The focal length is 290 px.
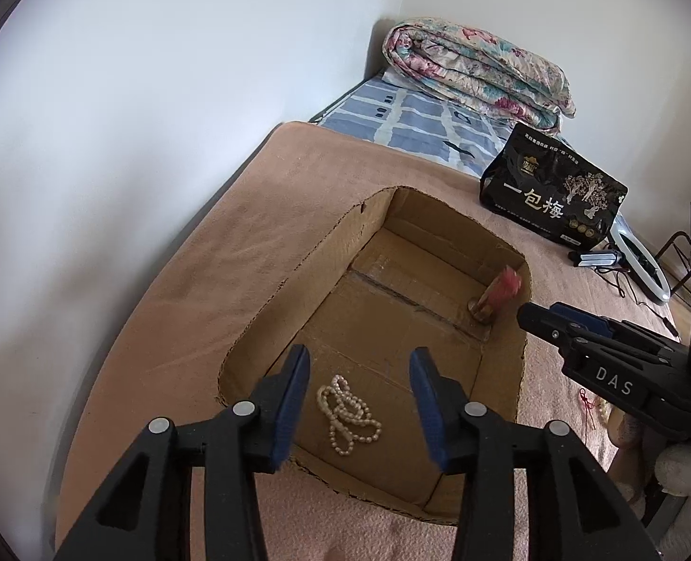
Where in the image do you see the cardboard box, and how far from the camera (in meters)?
[305, 284], 0.216 meters

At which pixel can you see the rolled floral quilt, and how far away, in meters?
(475, 75), 0.758 meters

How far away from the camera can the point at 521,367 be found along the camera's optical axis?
0.181m

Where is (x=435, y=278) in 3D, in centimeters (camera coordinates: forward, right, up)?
(29.4, 9.3, 0.2)

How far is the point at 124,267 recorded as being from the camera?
219mm

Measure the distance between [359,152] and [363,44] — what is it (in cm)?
58.6

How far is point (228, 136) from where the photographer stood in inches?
12.58

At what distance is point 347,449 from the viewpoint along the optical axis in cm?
18.1

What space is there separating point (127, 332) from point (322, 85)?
611mm

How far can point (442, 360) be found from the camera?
23.7cm

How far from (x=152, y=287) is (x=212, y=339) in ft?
0.283

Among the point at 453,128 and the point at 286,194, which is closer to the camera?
the point at 286,194

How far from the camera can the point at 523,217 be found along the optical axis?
15.50 inches

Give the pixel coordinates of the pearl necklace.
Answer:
[347, 414]

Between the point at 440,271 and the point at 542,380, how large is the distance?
0.165 m

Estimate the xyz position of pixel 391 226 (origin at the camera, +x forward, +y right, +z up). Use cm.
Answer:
(32.4, 5.2, 6.1)

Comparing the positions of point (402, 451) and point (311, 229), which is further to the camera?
point (311, 229)

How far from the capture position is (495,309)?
245 millimetres

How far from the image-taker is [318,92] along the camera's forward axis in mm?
542

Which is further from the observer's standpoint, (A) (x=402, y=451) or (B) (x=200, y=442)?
(A) (x=402, y=451)
